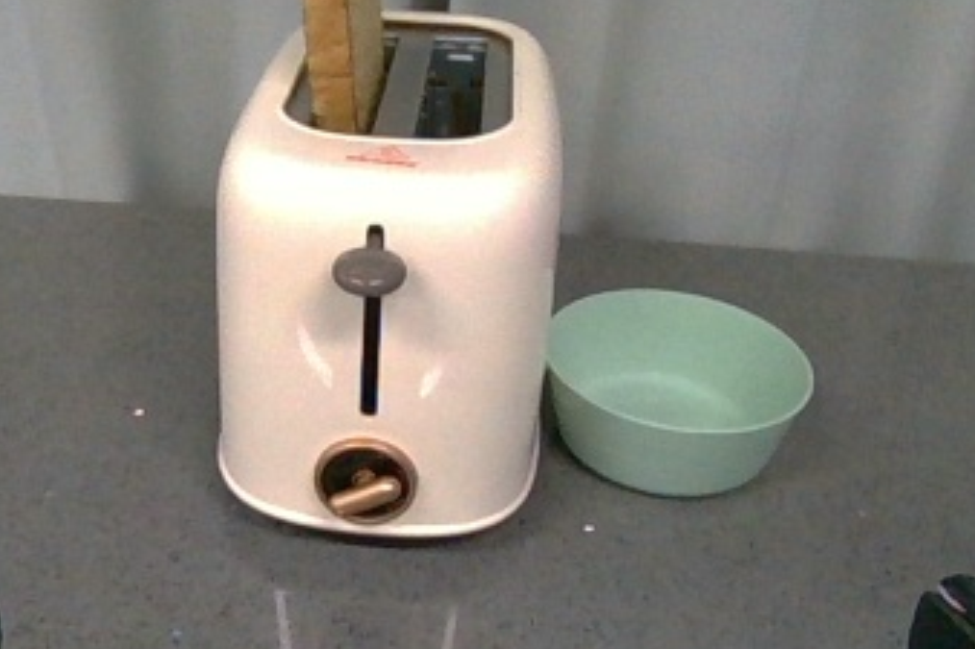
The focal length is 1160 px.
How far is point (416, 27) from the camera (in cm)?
53.4
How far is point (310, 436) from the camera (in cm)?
43.1
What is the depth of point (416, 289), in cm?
39.1
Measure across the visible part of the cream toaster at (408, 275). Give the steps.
Physical size ≈ 11.9 cm
Endpoints: (217, 275), (552, 275)
Apparent size = 552 − 217 = 335 px
